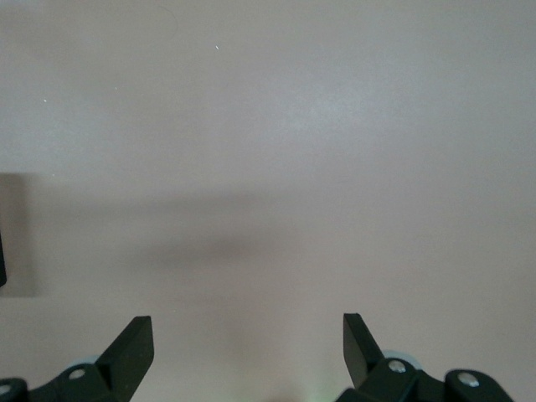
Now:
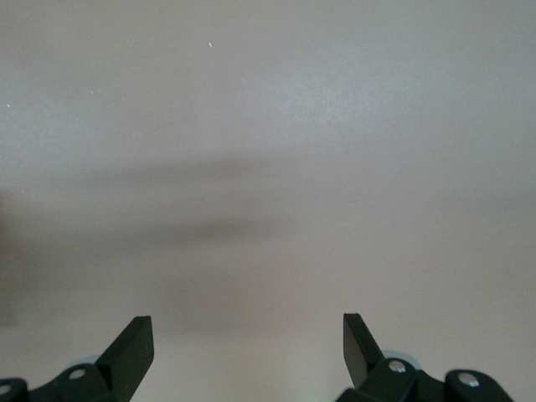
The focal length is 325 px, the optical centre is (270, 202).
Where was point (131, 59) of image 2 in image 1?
[150, 60]
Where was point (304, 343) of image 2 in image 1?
[301, 314]
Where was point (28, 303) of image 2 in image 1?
[54, 277]
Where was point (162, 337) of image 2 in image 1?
[172, 309]
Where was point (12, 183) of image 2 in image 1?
[45, 168]
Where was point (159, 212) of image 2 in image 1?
[172, 192]
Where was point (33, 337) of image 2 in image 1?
[57, 310]
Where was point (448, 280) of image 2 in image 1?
[430, 253]
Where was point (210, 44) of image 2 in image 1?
[217, 47]
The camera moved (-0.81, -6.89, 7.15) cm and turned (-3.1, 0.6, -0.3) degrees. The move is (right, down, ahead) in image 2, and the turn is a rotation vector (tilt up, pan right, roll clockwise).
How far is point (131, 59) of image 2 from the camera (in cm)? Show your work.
Match in image 1: (150, 60)
Lens distortion: small
With the camera's turn undone = (150, 60) rotated by (3.1, -0.6, 0.3) degrees = (144, 37)
Shift in y = 37 - 59 = -22 px
Pixels from centre = 37 - 202 = -165 px
Depth = (focal length · move down - pixels from centre · move ahead) / shift = (325 · (-6.89) - (-165) · 7.15) / (-22) = (-2239.25 - (-1179.75)) / (-22) = -1059.5 / (-22) = 48.2 cm
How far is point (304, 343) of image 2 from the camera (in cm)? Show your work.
Match in image 1: (301, 314)
Lens distortion: small
With the camera's turn undone = (301, 314) rotated by (3.1, -0.6, 0.3) degrees = (297, 295)
Shift in y = 295 - 343 = -48 px
Pixels from centre = 295 - 202 = 93 px
Depth = (focal length · move down - pixels from centre · move ahead) / shift = (325 · (-6.89) - 93 · 7.15) / (-48) = (-2239.25 - 664.95) / (-48) = -2904.2 / (-48) = 60.5 cm
